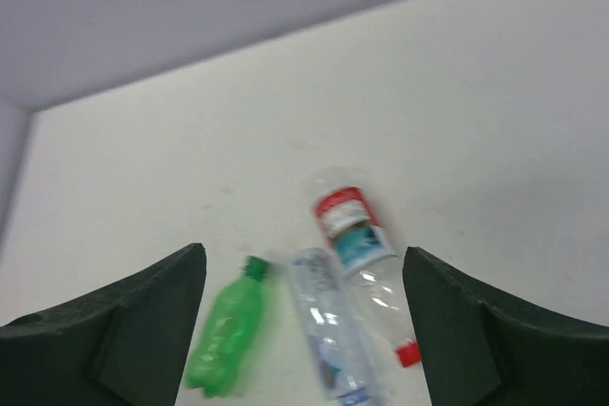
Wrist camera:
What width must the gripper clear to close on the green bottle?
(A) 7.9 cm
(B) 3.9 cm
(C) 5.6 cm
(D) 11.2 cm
C
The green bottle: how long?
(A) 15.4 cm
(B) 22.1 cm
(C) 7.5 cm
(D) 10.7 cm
A
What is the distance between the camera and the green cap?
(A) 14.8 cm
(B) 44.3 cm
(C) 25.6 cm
B
